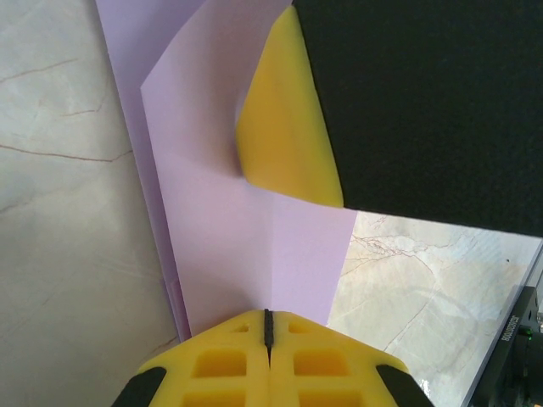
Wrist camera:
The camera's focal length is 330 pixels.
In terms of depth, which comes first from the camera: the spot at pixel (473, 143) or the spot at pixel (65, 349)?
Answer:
The spot at pixel (473, 143).
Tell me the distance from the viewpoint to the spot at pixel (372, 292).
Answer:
Approximately 0.157 m.
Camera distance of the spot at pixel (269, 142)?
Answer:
Approximately 0.071 m.
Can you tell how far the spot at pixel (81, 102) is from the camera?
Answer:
Approximately 0.076 m.
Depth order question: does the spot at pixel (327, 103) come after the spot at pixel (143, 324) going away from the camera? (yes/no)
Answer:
No.
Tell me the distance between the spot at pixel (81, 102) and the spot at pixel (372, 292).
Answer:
Approximately 0.140 m.
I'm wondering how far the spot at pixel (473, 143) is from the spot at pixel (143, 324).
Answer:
Approximately 0.081 m.
